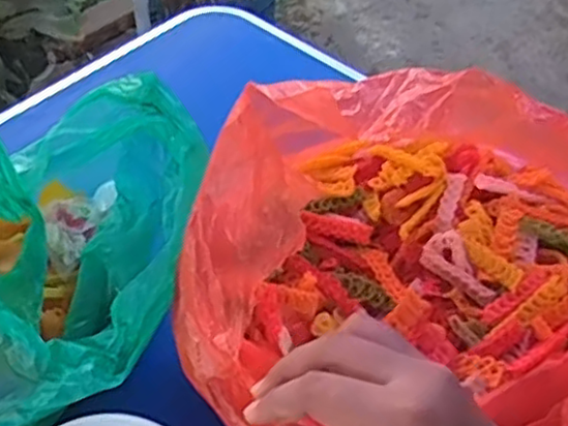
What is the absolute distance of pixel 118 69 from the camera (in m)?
0.869

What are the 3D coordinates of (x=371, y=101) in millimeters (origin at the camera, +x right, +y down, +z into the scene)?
(49, -62, 393)

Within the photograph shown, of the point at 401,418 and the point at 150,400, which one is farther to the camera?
the point at 150,400

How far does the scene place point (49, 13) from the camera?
1.436 m

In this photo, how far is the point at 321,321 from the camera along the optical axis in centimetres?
45.0

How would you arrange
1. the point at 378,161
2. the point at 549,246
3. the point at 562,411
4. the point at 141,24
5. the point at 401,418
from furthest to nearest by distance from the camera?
the point at 141,24
the point at 378,161
the point at 549,246
the point at 562,411
the point at 401,418

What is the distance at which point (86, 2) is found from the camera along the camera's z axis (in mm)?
2043

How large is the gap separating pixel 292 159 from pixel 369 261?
9.9cm

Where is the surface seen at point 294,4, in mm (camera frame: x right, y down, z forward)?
(29, -592, 1993)

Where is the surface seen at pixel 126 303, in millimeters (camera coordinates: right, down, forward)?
(-98, 56, 442)

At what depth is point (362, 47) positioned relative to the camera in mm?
1923

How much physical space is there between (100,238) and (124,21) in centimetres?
146.7

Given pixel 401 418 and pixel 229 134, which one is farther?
pixel 229 134

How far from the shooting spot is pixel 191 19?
2.708 ft

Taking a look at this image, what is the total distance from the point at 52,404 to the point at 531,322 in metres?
0.295

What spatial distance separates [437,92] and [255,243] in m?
0.136

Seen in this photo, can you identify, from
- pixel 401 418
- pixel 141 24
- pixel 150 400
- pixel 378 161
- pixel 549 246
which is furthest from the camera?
pixel 141 24

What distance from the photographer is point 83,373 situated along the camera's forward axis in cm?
42.8

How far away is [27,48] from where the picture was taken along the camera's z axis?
1487 millimetres

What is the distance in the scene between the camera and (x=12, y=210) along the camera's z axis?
0.493 m

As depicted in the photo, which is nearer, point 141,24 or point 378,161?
point 378,161

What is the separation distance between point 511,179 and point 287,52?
1.102ft

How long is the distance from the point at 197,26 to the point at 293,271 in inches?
17.50
